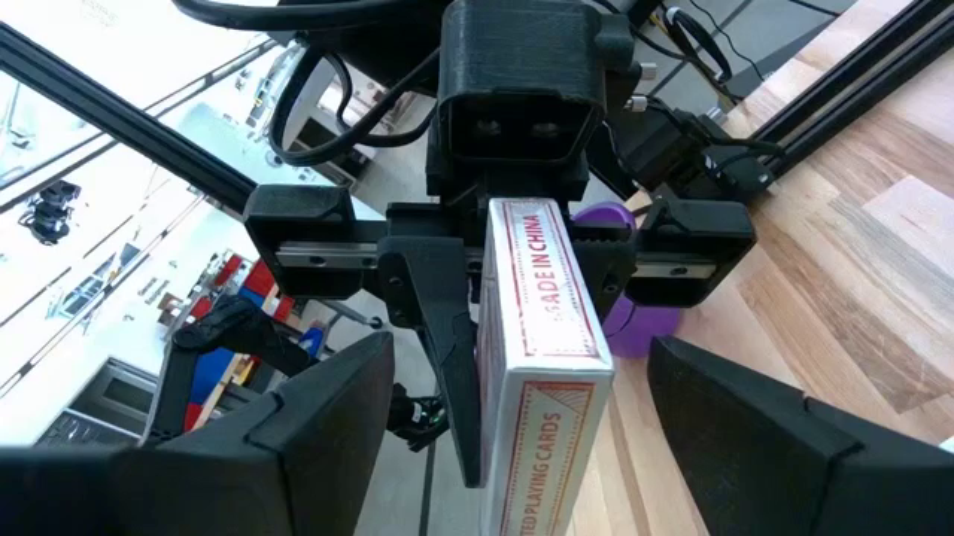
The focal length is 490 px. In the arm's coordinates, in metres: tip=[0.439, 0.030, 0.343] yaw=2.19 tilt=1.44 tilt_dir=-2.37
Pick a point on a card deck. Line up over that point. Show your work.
Card deck: at (540, 358)
Spot straight below the gripper: (525, 353)
Gap right in the image ≈ 0.014 m
Gap up in the image ≈ -0.021 m
Image right, in the arm's axes = (cos(yaw), sin(yaw)) = (cos(2.19), sin(2.19)) = (-0.580, 0.814)
Image up, in the arm's axes = (-sin(yaw), cos(yaw)) = (-0.814, -0.580)
Move = gap right · image right + gap up · image up = 0.014 · (-0.580, 0.814) + (-0.021) · (-0.814, -0.580) = (0.009, 0.024) m
Goal = tip + move = (0.439, 0.030) + (0.009, 0.024) = (0.448, 0.054) m
Distance to move = √(0.009² + 0.024²) = 0.026 m
Lined up before moving (within 0.02 m)? 0.026 ≥ 0.02, so no
